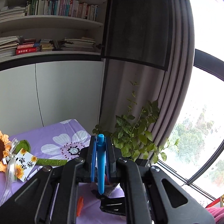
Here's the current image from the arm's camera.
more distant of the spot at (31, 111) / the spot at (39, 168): spot at (31, 111)
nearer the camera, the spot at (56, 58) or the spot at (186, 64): spot at (186, 64)
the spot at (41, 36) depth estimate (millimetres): 569
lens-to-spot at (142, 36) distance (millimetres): 524
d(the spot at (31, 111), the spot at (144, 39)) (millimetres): 862
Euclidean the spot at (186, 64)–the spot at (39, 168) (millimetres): 841
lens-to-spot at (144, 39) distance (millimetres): 527
